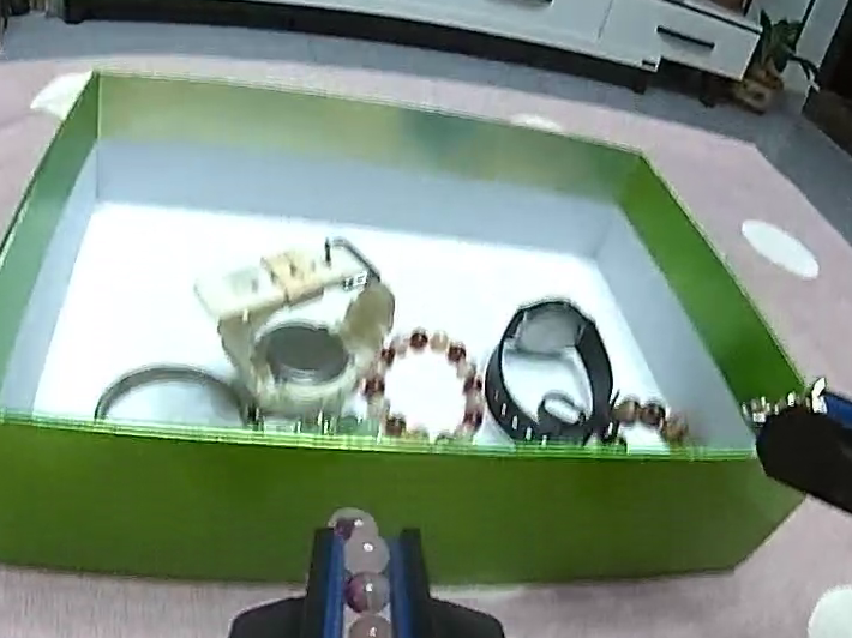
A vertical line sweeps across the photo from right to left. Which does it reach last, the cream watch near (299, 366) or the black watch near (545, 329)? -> the cream watch
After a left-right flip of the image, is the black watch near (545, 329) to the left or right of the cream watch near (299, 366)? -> left
